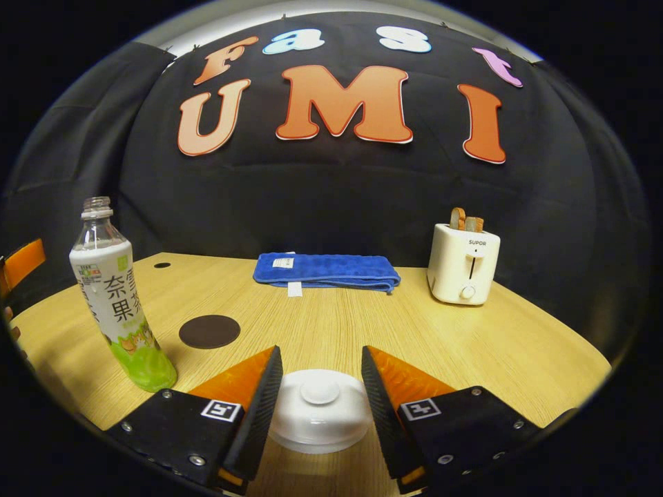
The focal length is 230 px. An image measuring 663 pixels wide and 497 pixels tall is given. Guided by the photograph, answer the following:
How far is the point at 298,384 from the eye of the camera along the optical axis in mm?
127

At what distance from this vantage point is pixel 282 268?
0.532m

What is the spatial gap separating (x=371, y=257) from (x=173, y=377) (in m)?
0.584

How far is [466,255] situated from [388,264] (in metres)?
0.260

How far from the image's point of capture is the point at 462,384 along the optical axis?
0.165 m

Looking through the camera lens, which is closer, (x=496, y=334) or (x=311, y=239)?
(x=496, y=334)

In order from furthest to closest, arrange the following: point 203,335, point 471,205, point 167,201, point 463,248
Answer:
point 167,201
point 471,205
point 463,248
point 203,335

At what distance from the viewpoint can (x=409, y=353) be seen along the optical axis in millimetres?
241

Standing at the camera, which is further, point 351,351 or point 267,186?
point 267,186

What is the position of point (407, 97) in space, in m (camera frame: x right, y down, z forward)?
(0.224, -0.490, 0.459)

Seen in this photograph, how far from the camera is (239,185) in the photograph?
59.6 centimetres

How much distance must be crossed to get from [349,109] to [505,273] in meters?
0.761

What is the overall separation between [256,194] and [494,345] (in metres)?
0.688

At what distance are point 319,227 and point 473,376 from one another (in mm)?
553

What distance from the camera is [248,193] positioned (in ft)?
1.988

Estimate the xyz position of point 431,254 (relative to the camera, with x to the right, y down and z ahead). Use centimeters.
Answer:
(26.5, 1.6, 53.9)

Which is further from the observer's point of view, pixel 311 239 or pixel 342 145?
pixel 311 239

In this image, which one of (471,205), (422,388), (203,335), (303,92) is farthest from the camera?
(471,205)

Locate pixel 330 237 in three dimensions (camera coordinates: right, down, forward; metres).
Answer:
(-0.003, -0.035, 0.640)

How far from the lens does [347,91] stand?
470mm

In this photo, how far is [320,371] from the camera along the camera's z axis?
142 mm

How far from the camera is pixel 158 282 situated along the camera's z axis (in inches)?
16.45

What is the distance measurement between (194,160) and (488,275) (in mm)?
877
